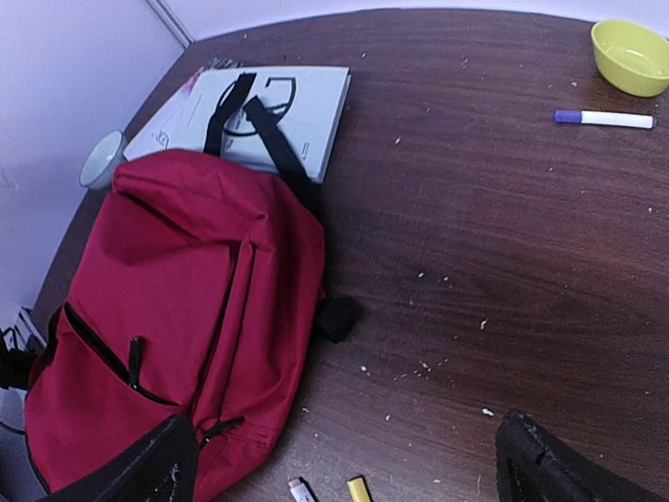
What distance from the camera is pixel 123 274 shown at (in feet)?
0.910

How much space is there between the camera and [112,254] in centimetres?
29.0

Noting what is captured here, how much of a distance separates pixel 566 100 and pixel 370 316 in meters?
0.312

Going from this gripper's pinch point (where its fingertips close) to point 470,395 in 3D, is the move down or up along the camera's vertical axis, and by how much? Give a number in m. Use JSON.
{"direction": "down", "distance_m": 0.055}

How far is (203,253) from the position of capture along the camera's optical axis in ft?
0.900

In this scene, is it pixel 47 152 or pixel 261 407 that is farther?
pixel 47 152

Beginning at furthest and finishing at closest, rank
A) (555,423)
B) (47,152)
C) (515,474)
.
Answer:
1. (47,152)
2. (555,423)
3. (515,474)

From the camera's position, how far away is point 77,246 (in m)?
0.505

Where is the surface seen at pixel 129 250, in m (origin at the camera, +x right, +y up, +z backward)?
(-0.200, -0.002, -0.297)

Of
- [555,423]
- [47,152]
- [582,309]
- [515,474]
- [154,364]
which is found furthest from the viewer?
[47,152]

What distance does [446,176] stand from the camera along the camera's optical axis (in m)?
0.322

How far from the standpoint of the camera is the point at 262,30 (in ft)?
1.930

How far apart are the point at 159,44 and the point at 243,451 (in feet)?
2.831

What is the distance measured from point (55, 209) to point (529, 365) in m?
0.822

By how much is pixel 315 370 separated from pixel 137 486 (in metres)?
0.233

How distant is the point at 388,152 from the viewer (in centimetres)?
35.7

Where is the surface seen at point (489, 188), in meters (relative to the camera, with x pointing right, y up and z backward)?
(0.137, 0.055, -0.302)

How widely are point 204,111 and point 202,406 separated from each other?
1.136 ft

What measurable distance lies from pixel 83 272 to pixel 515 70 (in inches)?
21.17

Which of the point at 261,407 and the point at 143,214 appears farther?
the point at 143,214

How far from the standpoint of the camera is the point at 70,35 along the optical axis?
1.583 feet

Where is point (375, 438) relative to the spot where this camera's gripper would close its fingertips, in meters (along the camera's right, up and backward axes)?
(0.026, -0.093, -0.155)

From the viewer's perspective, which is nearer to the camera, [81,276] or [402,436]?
[402,436]

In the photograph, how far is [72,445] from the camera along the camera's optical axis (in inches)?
10.07

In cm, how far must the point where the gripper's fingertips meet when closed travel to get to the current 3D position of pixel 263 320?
18.3

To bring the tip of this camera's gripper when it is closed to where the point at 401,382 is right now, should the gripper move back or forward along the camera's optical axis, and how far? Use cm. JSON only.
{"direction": "forward", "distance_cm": 16.8}

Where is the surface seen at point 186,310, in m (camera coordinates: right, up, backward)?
(-0.124, -0.050, -0.267)
